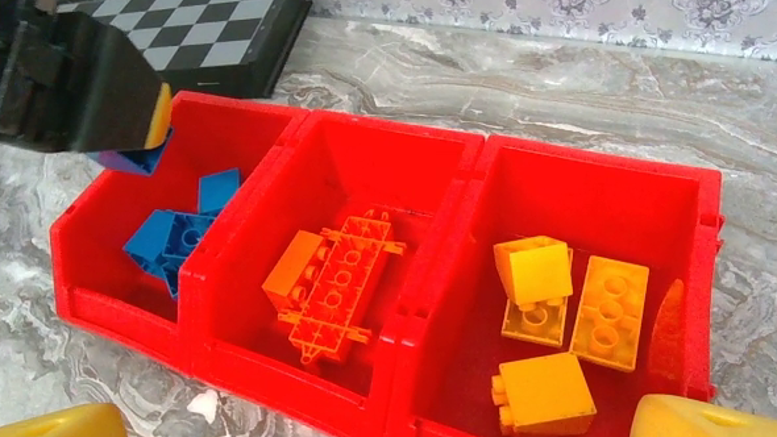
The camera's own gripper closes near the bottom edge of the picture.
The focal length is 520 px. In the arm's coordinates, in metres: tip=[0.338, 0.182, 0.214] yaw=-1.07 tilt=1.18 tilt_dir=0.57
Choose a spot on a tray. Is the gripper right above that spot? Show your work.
Tray: at (282, 374)
Spot straight below the gripper: below the image
Gap right in the image ~ -0.077 m
Gap up in the image ~ 0.087 m
Image right, in the arm's axes = (cos(yaw), sin(yaw)) = (cos(-1.07), sin(-1.07)) = (0.480, -0.877)
Image up, in the arm's axes = (-sin(yaw), cos(yaw)) = (0.877, 0.480)
Move = gap right * image right + gap up * image up = -0.077 * (0.480, -0.877) + 0.087 * (0.877, 0.480) = (0.039, 0.109) m
Target = tip + move = (0.338, 0.182) + (0.039, 0.109) = (0.377, 0.291) m
Distance to move = sqrt(0.039**2 + 0.109**2) = 0.116 m
Lined up (within 0.02 m)? 0.116 >= 0.02, so no
